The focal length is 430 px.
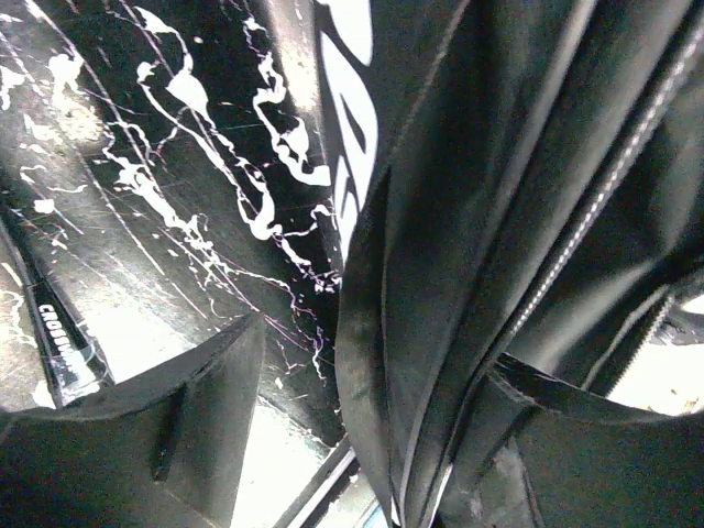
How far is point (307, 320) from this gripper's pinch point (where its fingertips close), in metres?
0.135

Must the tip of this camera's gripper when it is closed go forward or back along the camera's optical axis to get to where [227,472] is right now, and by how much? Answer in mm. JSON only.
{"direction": "back", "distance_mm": 40}

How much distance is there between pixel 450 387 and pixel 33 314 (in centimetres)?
17.1

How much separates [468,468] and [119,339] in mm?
181

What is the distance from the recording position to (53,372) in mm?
182

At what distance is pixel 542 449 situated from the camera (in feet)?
0.212

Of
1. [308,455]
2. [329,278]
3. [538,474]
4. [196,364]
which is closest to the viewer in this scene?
[538,474]

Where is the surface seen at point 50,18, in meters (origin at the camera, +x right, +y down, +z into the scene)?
(-0.116, -0.096, 0.163)

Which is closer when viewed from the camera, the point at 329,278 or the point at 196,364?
the point at 196,364

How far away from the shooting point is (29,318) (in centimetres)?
18.7

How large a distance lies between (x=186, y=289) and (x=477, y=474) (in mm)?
178

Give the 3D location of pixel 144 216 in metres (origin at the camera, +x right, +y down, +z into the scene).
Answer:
(-0.100, -0.025, 0.203)

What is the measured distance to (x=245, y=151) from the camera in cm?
22.3

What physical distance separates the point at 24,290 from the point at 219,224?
0.089 m

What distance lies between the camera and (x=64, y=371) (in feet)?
0.600

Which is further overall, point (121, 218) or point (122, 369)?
point (122, 369)

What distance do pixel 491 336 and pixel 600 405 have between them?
0.025 m

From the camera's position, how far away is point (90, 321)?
0.665ft

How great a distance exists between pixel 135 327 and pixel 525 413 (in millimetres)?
201

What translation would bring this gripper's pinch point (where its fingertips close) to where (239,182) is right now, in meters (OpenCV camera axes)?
(-0.058, -0.065, 0.077)

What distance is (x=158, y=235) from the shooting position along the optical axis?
210 mm

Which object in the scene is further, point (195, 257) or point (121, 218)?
point (195, 257)

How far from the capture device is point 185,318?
0.230 m

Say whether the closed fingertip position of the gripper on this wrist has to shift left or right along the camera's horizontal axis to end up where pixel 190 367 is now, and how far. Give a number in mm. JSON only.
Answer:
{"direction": "left", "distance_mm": 34}

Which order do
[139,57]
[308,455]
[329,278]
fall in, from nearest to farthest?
[139,57] < [329,278] < [308,455]

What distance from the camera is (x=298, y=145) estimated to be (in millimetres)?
240

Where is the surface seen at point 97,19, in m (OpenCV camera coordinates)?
(-0.103, -0.100, 0.171)
